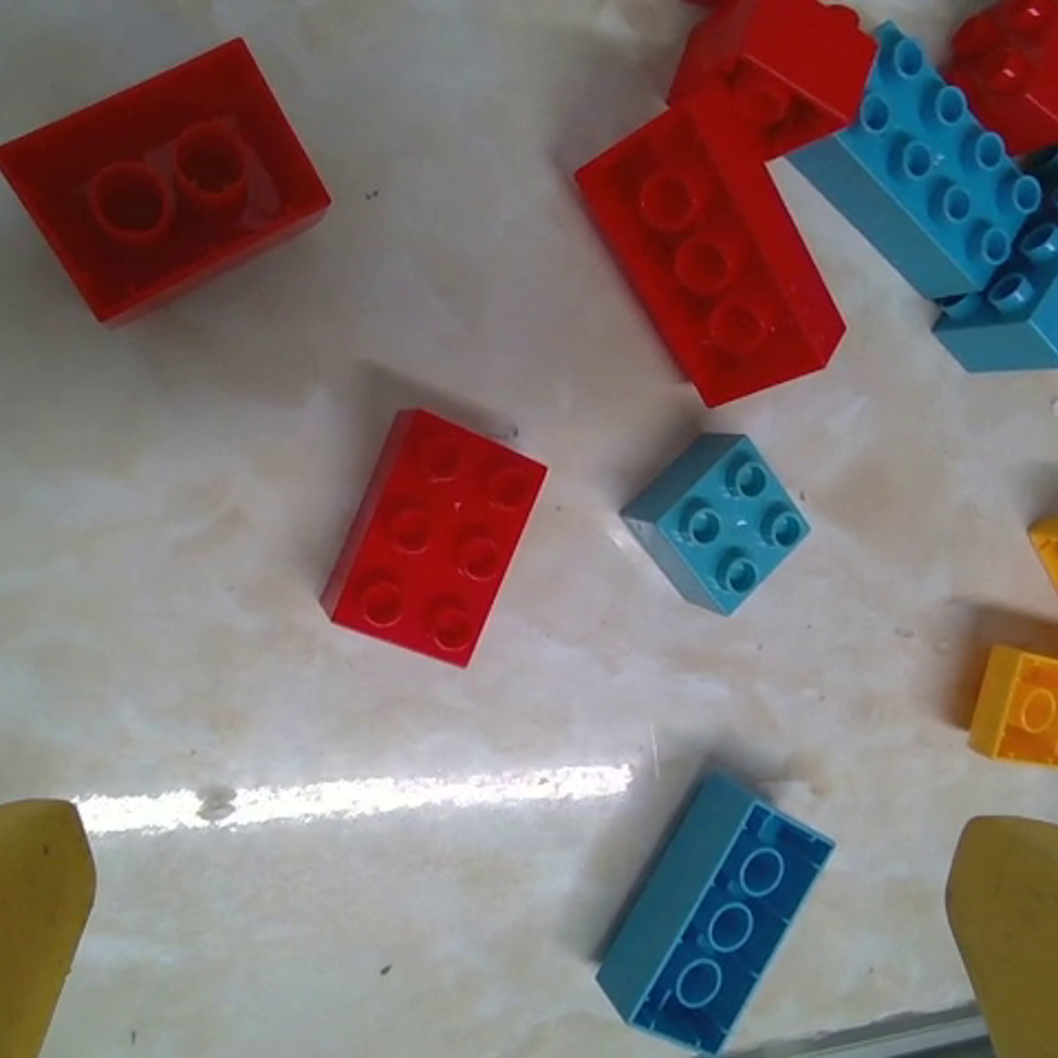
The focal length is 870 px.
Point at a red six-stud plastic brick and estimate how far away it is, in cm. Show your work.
Pixel: (435, 536)
Endpoints: (391, 641), (475, 433)
Apparent size = √((475 - 391)² + (641 - 433)²) = 224 px
Physical size ≈ 4.7 cm
Distance = focal length × physical size / apparent size = 870 × 4.7 / 224 = 18.3 cm
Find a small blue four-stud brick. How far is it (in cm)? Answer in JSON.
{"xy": [717, 521], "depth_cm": 20.0}
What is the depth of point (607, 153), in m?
0.187
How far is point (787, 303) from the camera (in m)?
0.186
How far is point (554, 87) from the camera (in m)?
0.197
